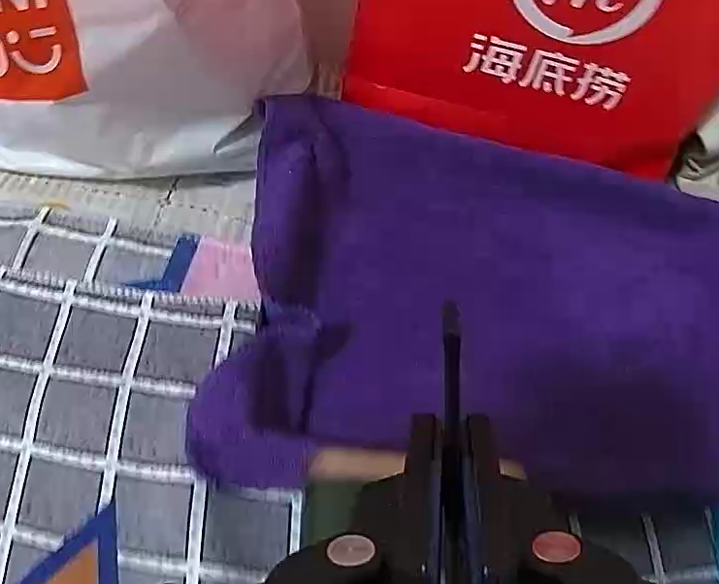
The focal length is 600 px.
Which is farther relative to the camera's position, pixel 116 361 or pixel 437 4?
pixel 437 4

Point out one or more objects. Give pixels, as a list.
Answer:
- thin black strap (449, 373)

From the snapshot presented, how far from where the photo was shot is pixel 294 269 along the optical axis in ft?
0.905

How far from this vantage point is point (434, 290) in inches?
12.51

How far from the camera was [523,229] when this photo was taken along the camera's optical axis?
0.355 meters

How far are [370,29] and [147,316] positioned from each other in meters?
0.194

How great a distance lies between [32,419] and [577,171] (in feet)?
1.104

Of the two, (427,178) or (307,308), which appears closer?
(307,308)

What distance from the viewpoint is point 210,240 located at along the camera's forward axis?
1.033ft

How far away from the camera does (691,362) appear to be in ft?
1.033

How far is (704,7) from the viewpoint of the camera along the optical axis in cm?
26.2

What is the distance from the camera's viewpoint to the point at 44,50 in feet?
0.736

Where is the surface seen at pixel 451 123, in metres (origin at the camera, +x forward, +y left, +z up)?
(0.351, -0.055, 0.103)

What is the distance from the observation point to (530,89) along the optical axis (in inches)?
12.79

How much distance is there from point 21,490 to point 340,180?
23.4cm

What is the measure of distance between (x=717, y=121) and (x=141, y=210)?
1.250ft

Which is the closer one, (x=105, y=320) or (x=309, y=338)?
(x=309, y=338)

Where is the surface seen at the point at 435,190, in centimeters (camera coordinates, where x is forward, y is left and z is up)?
(35.1, -4.5, 6.1)
